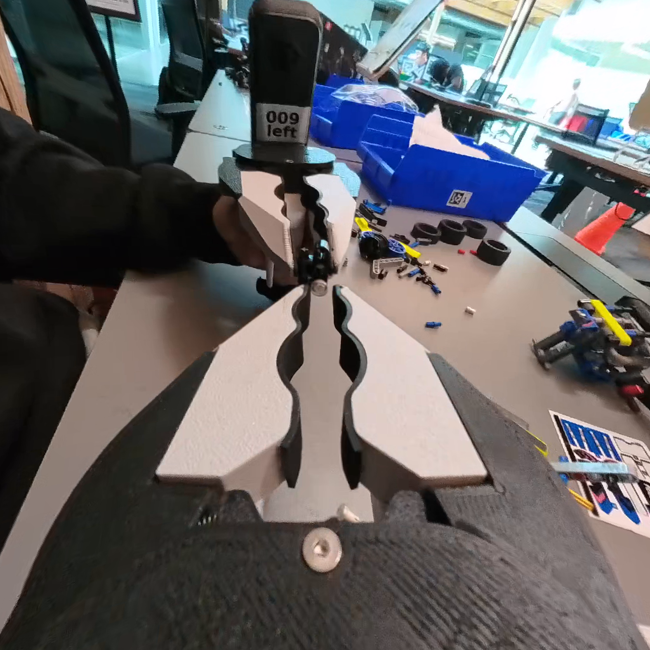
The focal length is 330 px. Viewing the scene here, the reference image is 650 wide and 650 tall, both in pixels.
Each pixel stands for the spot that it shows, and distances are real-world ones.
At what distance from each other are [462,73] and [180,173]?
166.34 inches

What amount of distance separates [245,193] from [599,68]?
6556 mm

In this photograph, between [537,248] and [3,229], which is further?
[537,248]

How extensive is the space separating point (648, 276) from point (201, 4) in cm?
435.4

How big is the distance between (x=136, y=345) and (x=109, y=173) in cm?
15.4

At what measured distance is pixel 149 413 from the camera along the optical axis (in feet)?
0.25

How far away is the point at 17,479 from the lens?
161 millimetres

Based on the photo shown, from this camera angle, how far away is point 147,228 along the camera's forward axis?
0.27 metres

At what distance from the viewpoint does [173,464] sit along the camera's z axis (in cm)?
6.6

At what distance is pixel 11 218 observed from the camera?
26.5cm

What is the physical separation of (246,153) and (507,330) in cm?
31.0

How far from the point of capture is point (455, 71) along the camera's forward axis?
3.40 metres

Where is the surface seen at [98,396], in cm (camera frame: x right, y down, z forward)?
(-13.7, 4.3, 19.9)

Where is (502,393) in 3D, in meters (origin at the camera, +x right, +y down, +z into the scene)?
(0.150, 0.058, 0.284)

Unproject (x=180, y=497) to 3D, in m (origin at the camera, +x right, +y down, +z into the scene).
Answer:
(-0.026, 0.031, 0.060)

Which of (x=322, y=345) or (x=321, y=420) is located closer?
(x=321, y=420)

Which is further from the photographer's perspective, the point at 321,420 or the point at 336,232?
the point at 321,420

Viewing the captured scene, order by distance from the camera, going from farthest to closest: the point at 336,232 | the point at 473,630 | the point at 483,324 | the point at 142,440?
the point at 483,324
the point at 336,232
the point at 142,440
the point at 473,630

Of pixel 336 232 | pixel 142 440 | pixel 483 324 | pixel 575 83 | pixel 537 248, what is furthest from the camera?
pixel 575 83

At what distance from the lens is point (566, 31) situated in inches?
186.10

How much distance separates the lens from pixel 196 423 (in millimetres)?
73

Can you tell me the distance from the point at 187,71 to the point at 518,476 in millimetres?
3558

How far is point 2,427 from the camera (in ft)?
0.54
